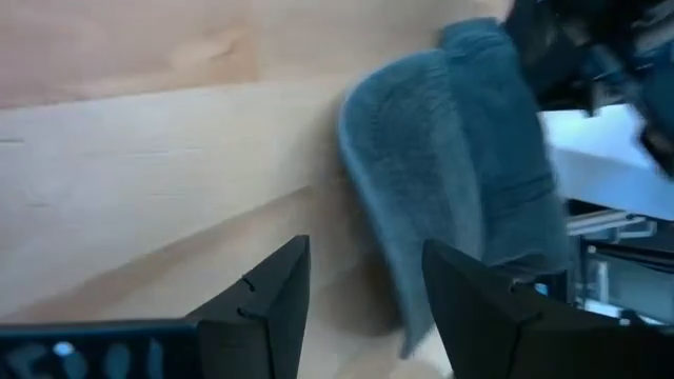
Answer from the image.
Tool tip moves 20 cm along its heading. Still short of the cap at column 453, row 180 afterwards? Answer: no
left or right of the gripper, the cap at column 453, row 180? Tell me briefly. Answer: I'm going with right.
